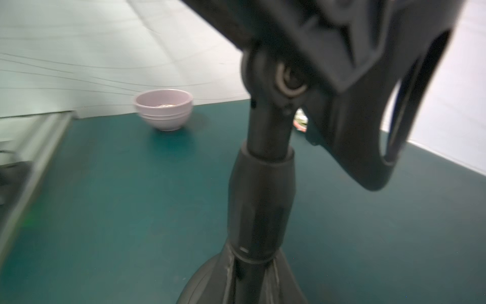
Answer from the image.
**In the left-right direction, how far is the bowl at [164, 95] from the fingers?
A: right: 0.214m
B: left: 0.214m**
B: left: 0.214m

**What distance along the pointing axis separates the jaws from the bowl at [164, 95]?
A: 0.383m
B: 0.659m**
A: 0.383m

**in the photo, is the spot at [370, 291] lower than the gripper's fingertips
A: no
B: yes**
B: yes

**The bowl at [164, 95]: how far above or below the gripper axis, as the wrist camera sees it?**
up: 0.008m

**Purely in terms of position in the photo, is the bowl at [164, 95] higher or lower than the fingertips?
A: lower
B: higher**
B: higher

